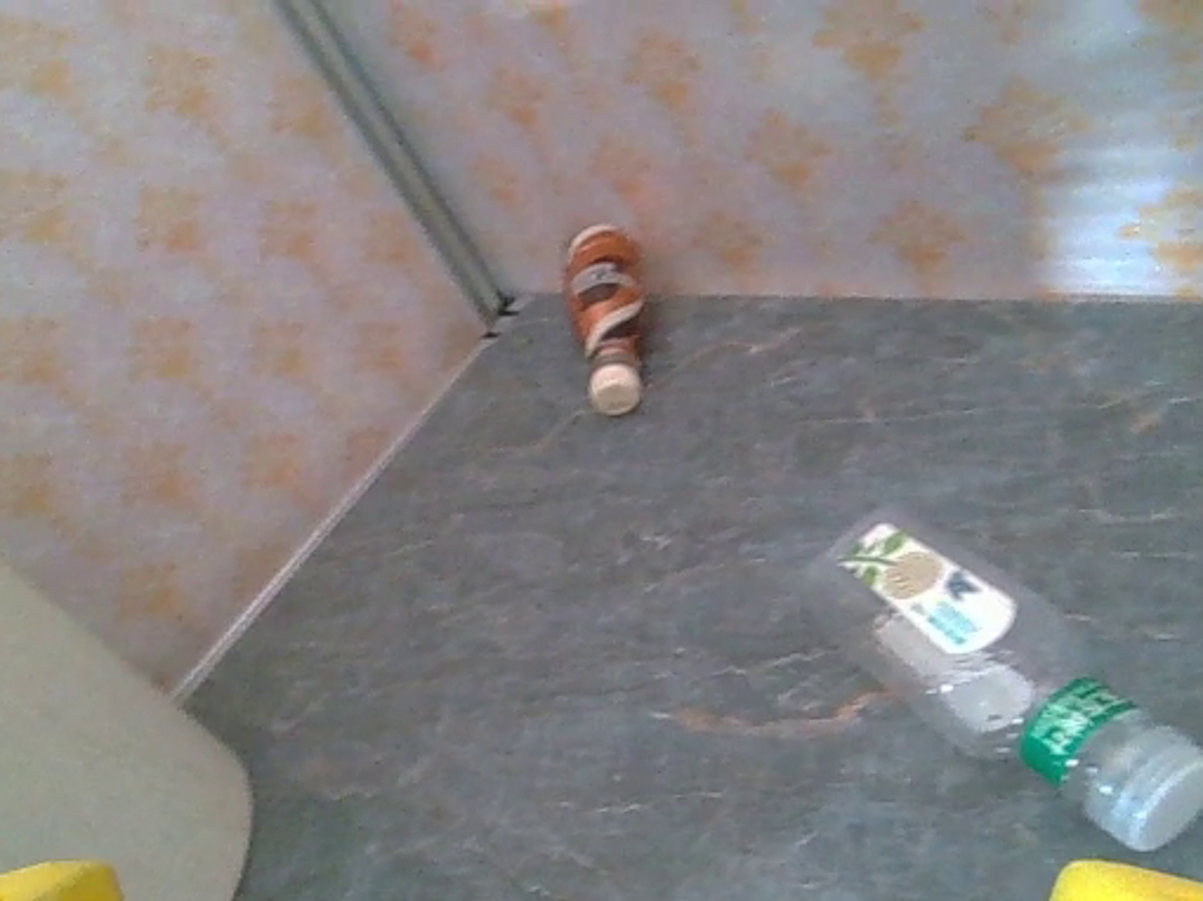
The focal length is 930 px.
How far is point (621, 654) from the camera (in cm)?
49.5
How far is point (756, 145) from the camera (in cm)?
57.0
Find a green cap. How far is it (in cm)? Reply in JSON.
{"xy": [1076, 729], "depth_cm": 31.2}
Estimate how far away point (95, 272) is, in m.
0.649
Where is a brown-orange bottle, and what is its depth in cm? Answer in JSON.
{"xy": [602, 310], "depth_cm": 64.5}
